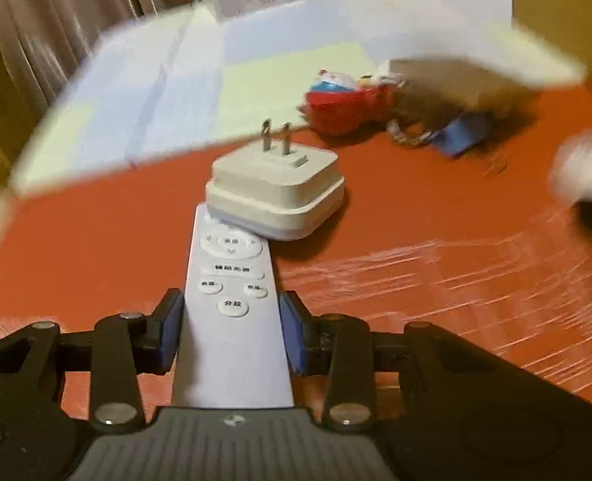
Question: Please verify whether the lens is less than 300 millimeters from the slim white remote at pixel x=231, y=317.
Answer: Yep

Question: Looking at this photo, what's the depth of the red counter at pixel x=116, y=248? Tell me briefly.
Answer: The z-distance from the camera to the red counter at pixel x=116, y=248 is 236 millimeters.

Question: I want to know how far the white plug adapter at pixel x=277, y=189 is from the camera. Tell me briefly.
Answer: The white plug adapter at pixel x=277, y=189 lies at roughly 173 millimeters from the camera.

